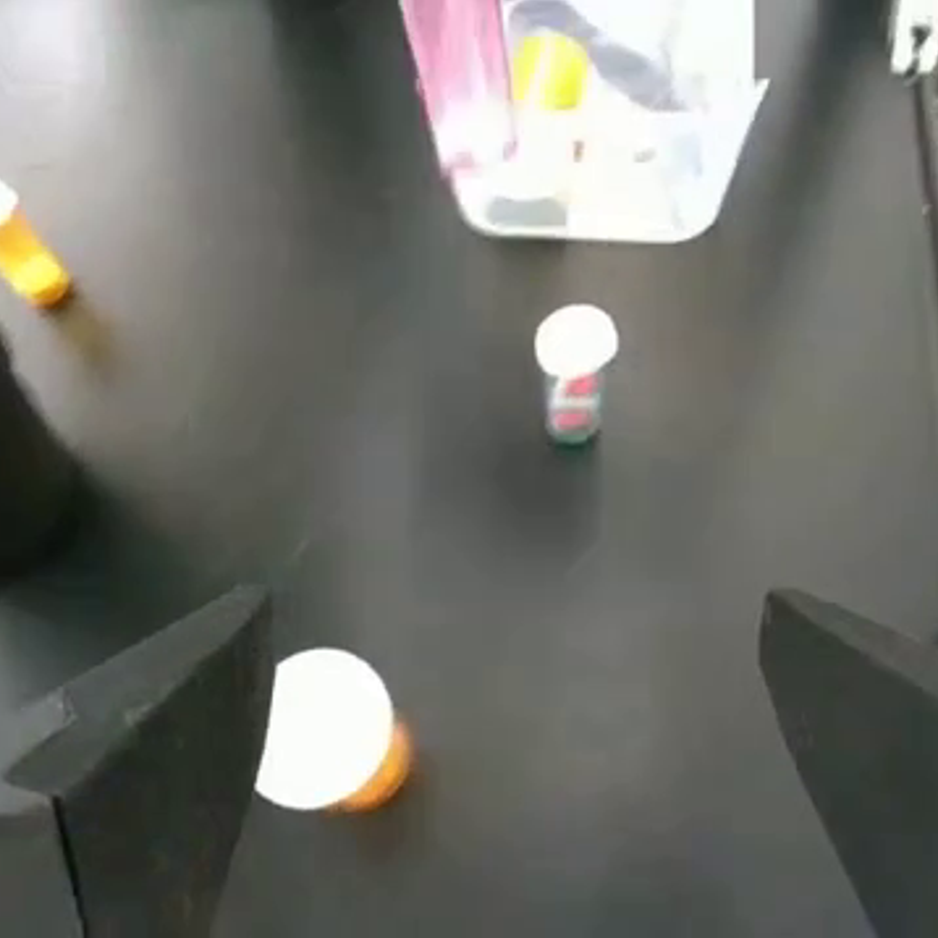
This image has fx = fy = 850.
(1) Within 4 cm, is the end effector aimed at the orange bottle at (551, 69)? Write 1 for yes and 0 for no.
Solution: 0
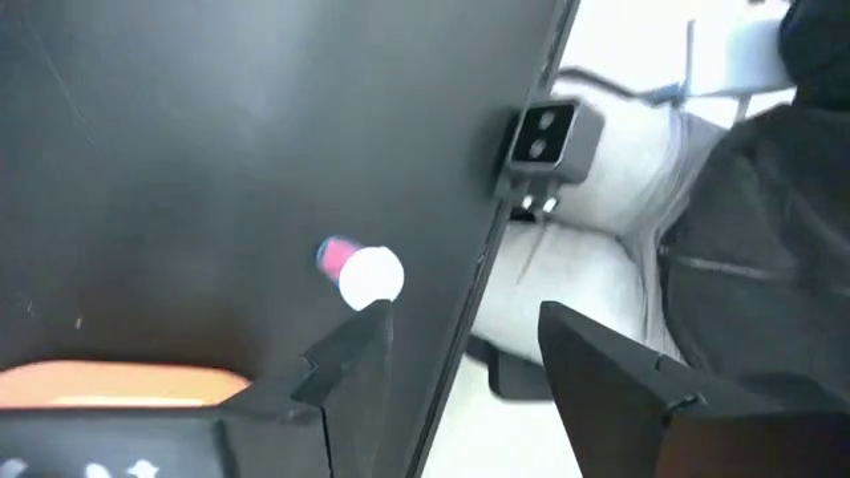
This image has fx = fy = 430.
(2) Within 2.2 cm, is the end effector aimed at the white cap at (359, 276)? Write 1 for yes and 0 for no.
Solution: 0
